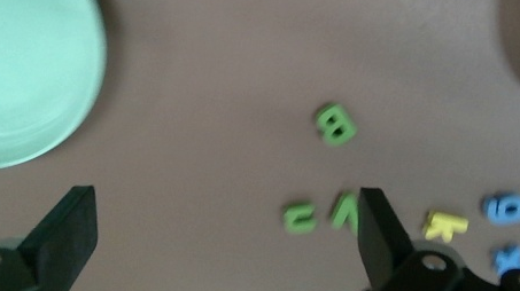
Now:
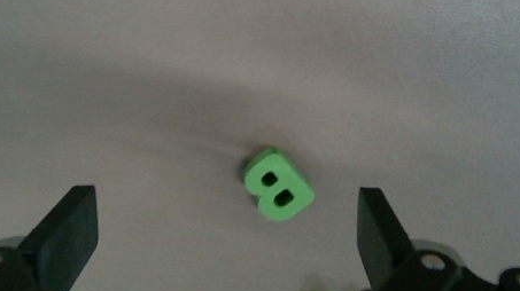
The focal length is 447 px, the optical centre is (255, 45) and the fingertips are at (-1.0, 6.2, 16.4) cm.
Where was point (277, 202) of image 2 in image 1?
[334, 135]
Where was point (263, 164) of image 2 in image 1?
[328, 112]
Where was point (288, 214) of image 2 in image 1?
[340, 142]
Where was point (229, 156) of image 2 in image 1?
[307, 107]
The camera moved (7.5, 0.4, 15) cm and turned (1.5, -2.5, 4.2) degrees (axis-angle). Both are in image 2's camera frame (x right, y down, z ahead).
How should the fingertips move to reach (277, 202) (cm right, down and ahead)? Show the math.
Match in image 1: (334, 135)
Lens distortion: small
Corrected for the turn = (334, 135) rotated by (-1.5, 2.5, -4.2) degrees = (362, 141)
Disparity in x = 362 - 277 = 85 px
Pixels from centre = 362 - 255 = 107 px
Depth = (focal length * move right - pixels from centre * move ahead) / disparity = (447 * 7.5 - 107 * 15) / 85 = (3352.5 - 1605) / 85 = 1747.5 / 85 = 20.6 cm
Right of the camera = (x - centre x) * depth / focal length = (277 - 255) * 20.6 / 447 = 1.0 cm
Down from the camera = (y - centre y) * depth / focal length = (202 - 45) * 20.6 / 447 = 7.2 cm
From the fingertips = (right, down, depth) - fingertips = (1.0, 7.2, 20.6) - (-1.0, 6.2, 16.4) = (2.0, 1.0, 4.2) cm
Between the fingers? no
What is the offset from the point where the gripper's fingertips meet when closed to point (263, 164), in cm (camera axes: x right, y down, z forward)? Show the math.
Match in image 1: (328, 112)
Lens distortion: small
Corrected for the turn = (328, 112) rotated by (-1.5, 2.5, -4.2) degrees = (354, 118)
Disparity in x = 354 - 263 = 91 px
Pixels from centre = 354 - 255 = 99 px
Depth = (focal length * move right - pixels from centre * move ahead) / disparity = (447 * 7.5 - 99 * 15) / 91 = (3352.5 - 1485) / 91 = 1867.5 / 91 = 20.5 cm
Right of the camera = (x - centre x) * depth / focal length = (263 - 255) * 20.5 / 447 = 0.4 cm
Down from the camera = (y - centre y) * depth / focal length = (164 - 45) * 20.5 / 447 = 5.5 cm
From the fingertips = (right, down, depth) - fingertips = (0.4, 5.5, 20.5) - (-1.0, 6.2, 16.4) = (1.4, -0.7, 4.1) cm
Between the fingers? no
